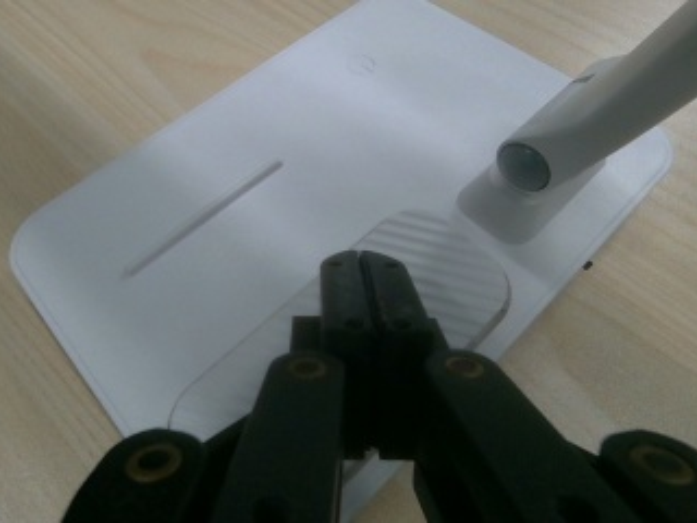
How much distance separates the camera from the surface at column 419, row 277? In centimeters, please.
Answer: That's 11.7 cm.
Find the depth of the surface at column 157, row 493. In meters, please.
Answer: Around 0.051 m.
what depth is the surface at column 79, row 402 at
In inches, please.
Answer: The surface at column 79, row 402 sits about 4.9 in away.
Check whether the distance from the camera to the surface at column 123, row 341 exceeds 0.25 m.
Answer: Nope.
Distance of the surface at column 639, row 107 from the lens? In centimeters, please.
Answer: 9.5 cm, roughly.
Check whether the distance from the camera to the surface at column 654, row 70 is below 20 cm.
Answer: Yep.
